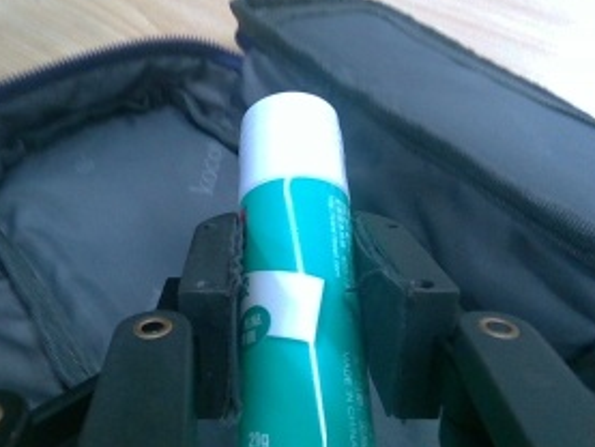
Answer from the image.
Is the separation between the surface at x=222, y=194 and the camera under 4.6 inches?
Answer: Nope.
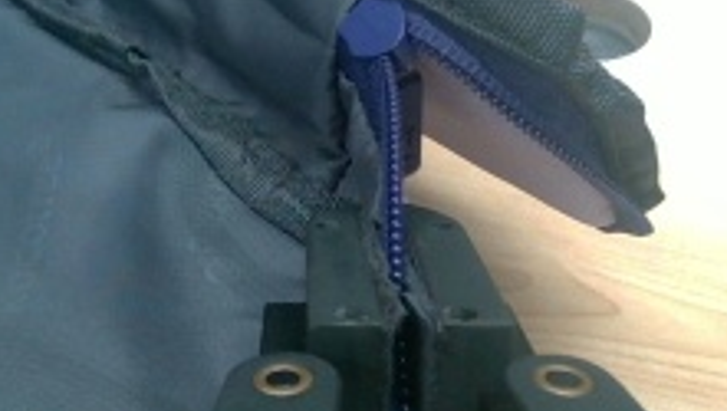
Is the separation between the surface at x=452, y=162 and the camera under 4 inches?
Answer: Nope.
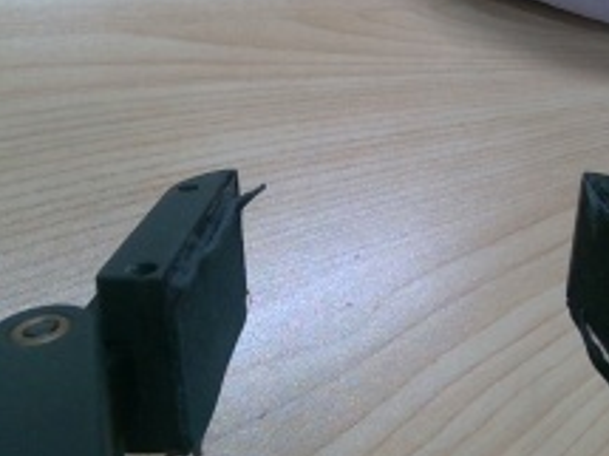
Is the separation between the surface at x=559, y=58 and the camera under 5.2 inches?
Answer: Nope.
